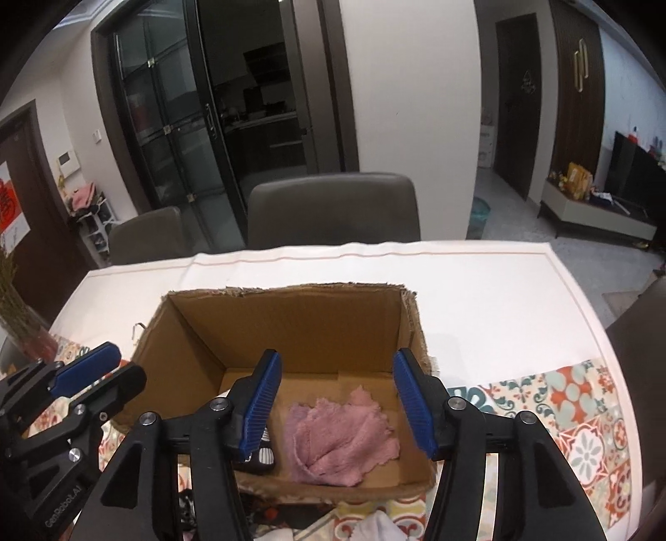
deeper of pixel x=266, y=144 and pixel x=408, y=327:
Pixel x=266, y=144
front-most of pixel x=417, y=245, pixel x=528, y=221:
Pixel x=417, y=245
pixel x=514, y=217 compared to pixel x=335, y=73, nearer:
Pixel x=335, y=73
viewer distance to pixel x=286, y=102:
2.69m
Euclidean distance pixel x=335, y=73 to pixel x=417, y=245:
0.92m
